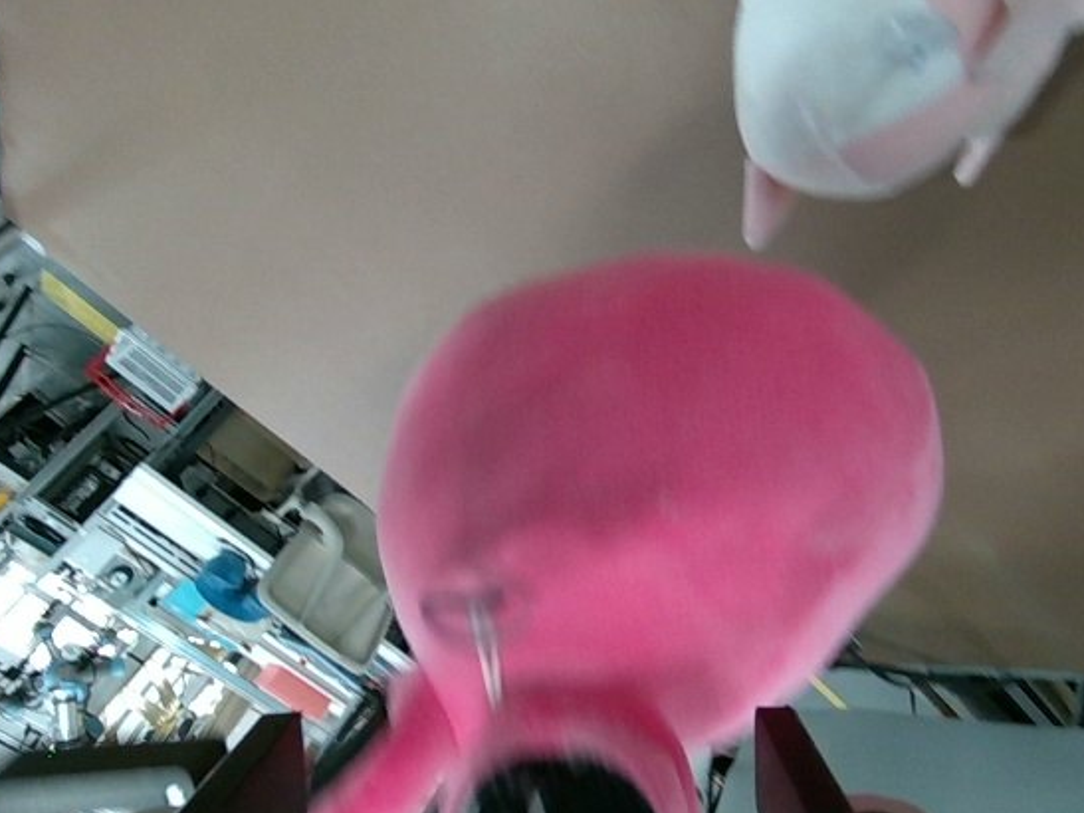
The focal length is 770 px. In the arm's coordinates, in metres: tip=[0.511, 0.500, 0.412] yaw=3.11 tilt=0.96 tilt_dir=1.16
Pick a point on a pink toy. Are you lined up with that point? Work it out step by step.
Pink toy: at (662, 478)
Where the gripper would land if lowered vertically: (851, 130)
Error right in the image ≈ -0.004 m
Error up in the image ≈ -0.027 m
Image right, in the arm's axes = (cos(yaw), sin(yaw)) = (cos(3.11), sin(3.11)) = (-1.000, 0.032)
Image up, in the arm's axes = (-sin(yaw), cos(yaw)) = (-0.032, -1.000)
Move = error right × image right + error up × image up = -0.004 × (-1.000, 0.032) + (-0.027) × (-0.032, -1.000) = (0.005, 0.027) m
New position = tip + move = (0.511, 0.500) + (0.005, 0.027) = (0.516, 0.527) m
Distance to move = √(0.005² + 0.027²) = 0.027 m
Lined up (within 0.02 m)? 0.027 ≥ 0.02, so no
